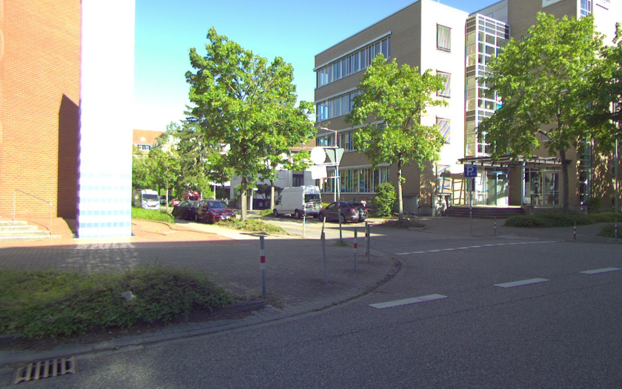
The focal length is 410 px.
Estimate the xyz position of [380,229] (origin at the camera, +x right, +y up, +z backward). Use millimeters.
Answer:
(3266, -1592, -19383)

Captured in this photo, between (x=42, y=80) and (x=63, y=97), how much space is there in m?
1.23

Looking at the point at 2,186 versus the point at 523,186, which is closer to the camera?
the point at 2,186

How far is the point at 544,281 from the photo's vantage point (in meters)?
7.63

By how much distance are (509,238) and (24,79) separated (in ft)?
66.6

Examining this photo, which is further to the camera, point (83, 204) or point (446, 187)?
point (446, 187)

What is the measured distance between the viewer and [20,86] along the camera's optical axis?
1596 cm

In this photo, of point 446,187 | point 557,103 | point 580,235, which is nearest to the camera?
point 580,235

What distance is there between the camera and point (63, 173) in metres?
18.3

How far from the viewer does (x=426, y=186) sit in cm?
3333

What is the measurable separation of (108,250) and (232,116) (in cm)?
1006

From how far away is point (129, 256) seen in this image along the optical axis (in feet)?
30.0

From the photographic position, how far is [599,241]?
15.3 metres

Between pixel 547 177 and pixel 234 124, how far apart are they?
29924mm

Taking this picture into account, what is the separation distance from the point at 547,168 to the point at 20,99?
36.2 m

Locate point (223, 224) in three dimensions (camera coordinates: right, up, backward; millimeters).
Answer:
(-4316, -1442, -19947)

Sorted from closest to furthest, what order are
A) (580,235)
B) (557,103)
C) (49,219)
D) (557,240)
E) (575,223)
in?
(49,219), (557,240), (580,235), (575,223), (557,103)

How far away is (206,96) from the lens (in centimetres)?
1888

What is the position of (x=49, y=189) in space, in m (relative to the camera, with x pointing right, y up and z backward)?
(-11.61, 0.20, -17.54)

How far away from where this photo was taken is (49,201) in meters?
17.5

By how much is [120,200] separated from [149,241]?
3276 millimetres

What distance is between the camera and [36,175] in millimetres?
16810

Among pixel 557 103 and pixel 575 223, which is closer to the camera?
pixel 575 223
